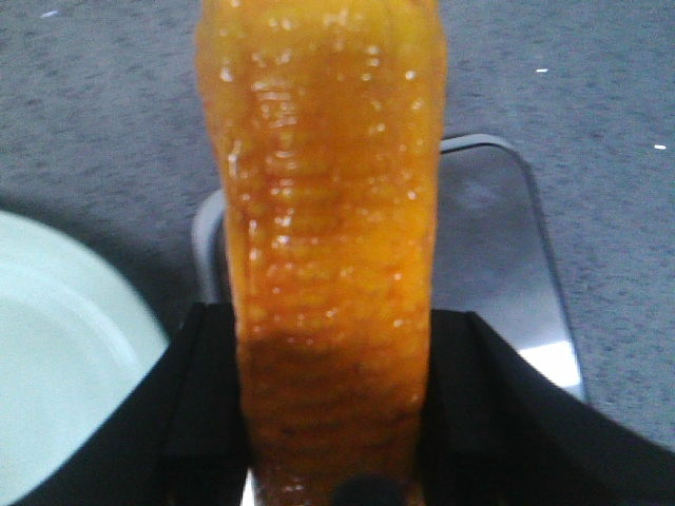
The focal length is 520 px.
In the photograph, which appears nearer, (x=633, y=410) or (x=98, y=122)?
(x=98, y=122)

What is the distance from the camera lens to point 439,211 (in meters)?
0.220

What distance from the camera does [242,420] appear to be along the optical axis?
8.6 centimetres

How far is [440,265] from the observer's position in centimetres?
21.1

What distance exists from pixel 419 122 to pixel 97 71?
0.656ft

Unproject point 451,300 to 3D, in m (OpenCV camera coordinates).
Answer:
(0.046, 0.029, 0.210)

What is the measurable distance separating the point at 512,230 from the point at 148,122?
16.8 cm

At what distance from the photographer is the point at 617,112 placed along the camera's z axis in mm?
276

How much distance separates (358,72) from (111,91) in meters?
0.190

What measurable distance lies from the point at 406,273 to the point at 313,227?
0.058 ft

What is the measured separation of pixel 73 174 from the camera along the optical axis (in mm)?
222

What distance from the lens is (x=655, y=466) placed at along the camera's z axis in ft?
0.218

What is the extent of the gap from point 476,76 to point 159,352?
0.200 m

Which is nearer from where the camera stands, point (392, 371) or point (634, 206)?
point (392, 371)

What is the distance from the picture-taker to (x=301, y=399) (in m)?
0.085

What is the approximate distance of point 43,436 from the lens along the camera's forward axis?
7.99 inches

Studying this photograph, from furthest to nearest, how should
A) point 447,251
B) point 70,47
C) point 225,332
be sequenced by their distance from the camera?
1. point 70,47
2. point 447,251
3. point 225,332

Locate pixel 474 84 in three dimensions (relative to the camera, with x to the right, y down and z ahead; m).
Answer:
(0.069, -0.074, 0.265)

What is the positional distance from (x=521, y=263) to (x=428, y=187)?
0.149 meters

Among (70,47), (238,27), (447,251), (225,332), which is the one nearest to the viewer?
(238,27)

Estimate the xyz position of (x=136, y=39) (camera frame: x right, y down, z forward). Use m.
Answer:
(-0.093, -0.087, 0.240)

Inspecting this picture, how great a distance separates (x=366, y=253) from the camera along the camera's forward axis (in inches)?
3.27

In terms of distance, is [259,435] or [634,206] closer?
[259,435]
